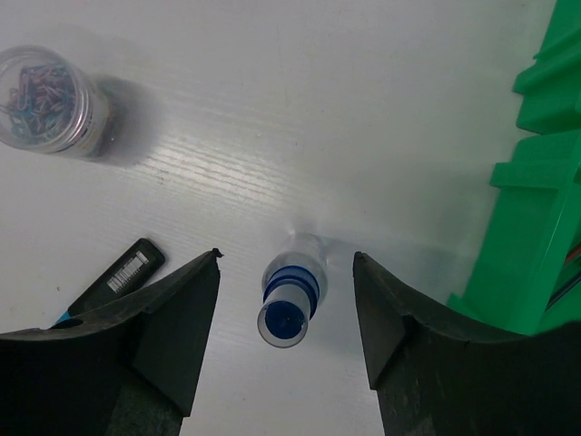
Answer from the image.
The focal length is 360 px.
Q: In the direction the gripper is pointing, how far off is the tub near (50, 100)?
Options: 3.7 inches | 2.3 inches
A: 3.7 inches
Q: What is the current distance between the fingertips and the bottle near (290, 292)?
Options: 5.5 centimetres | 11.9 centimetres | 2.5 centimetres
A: 2.5 centimetres
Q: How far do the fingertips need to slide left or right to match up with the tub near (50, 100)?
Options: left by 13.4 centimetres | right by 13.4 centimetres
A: left by 13.4 centimetres
